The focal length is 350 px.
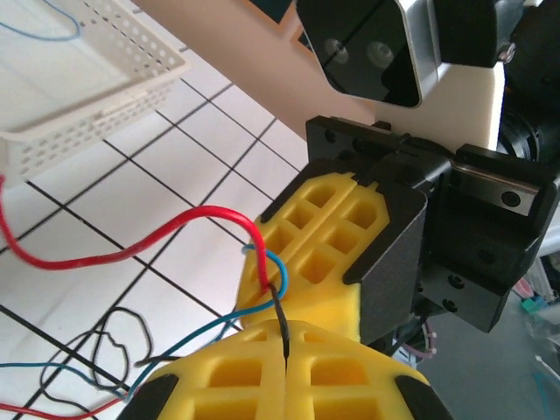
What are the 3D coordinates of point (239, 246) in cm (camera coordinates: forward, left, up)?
(42.5, 4.8, -4.2)

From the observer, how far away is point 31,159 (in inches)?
12.06

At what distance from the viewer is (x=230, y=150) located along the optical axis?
51.7cm

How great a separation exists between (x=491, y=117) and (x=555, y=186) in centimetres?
3.0

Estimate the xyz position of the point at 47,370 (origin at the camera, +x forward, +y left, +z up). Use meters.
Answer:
(0.260, 0.175, -0.120)

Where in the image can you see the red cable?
[131, 251]

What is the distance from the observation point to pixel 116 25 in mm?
450

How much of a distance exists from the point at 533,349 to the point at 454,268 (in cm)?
70.1

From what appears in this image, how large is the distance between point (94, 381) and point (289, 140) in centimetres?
46.7

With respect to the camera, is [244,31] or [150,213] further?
[244,31]

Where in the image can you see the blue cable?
(278,264)

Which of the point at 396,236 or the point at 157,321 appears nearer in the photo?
the point at 396,236

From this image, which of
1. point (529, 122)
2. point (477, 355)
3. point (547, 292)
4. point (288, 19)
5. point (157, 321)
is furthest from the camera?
point (547, 292)

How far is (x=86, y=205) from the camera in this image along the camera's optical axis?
1.145 ft

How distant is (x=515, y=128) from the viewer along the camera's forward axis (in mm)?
158

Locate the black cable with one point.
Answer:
(280, 319)

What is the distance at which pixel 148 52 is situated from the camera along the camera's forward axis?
1.499ft

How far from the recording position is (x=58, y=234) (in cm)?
31.9

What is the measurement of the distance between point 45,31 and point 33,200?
0.882ft

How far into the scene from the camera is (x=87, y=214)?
0.34 metres
